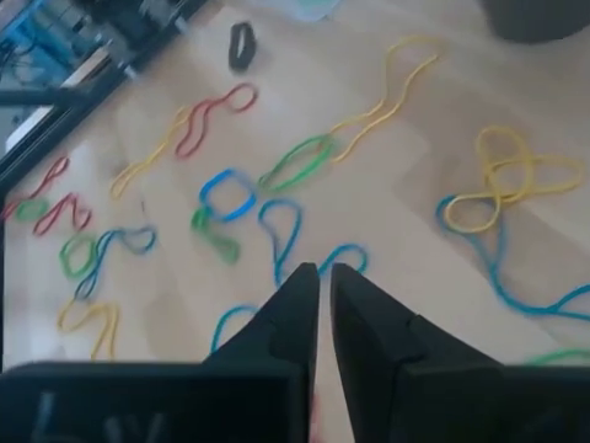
What distance is there between the point at (546, 251) and the point at (171, 54) (cm)?
Answer:
54.7 cm or so.
What distance is there between the point at (132, 119) and the point at (294, 132) (cm)?
Answer:
28.6 cm or so.
What distance is there between the point at (382, 37) and the point at (332, 374) (cm)?
Answer:
30.5 cm or so.
Is the point at (1, 22) nearer to the camera than the point at (382, 37), or the other way round?
Answer:
The point at (382, 37) is closer.
What depth does the camera see the point at (132, 119) at (cm)?
Answer:
I'd estimate 54.5 cm.
I want to know how far the point at (171, 54) is from the camera. [cm]
Answer:
Maybe 58.2 cm.
I'd like to know which is nearer the camera: the point at (294, 132) or the point at (332, 374).
Answer:
Closer: the point at (332, 374)
Please tell me the depth of the point at (546, 251) as seen from the camera. [cm]
Answer:
23.0 cm from the camera.
